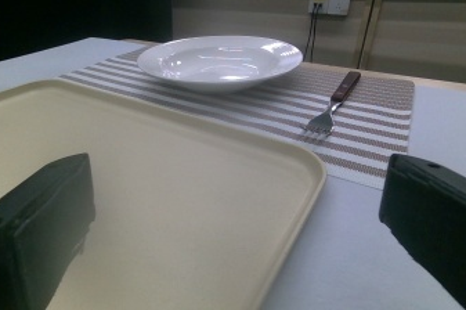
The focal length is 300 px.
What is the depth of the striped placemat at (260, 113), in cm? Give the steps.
Physical size ≈ 36.7 cm
Edge pixels: (92, 86), (407, 137)
Size in the image = sqrt((407 - 92)^2 + (137 - 86)^2) = 319 px
Distance from the camera = focal length * physical size / size in the image = 300 * 36.7 / 319 = 34.5 cm
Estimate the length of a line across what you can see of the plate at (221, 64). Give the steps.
Physical size ≈ 19.3 cm
Edge pixels: (138, 64), (299, 64)
Size in the image = 299 - 138 = 161 px
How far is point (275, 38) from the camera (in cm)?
149.2
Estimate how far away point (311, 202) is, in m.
0.183
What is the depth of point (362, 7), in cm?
130.2
